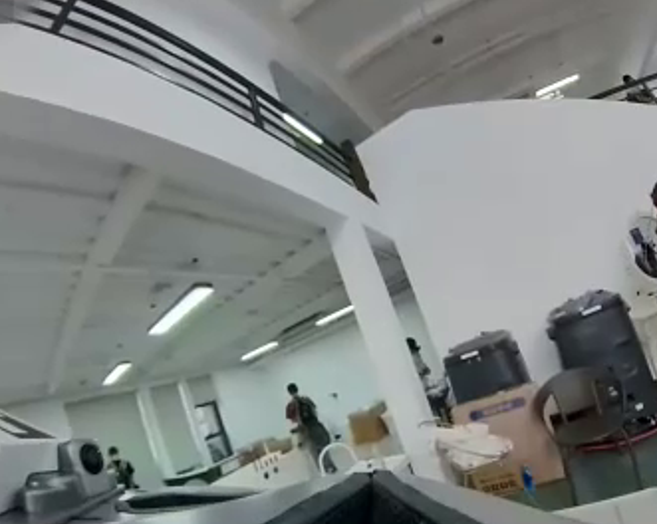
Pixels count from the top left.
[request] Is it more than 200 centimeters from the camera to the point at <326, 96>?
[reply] Yes
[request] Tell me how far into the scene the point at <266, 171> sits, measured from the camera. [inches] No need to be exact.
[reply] Roughly 66 inches.
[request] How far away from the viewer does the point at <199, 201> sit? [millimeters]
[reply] 1952 millimeters, roughly.
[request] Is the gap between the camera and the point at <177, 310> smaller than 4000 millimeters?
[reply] Yes
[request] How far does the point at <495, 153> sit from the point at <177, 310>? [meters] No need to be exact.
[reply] Somewhere around 3.21 meters.
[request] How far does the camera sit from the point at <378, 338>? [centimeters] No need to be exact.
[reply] 202 centimeters or so.
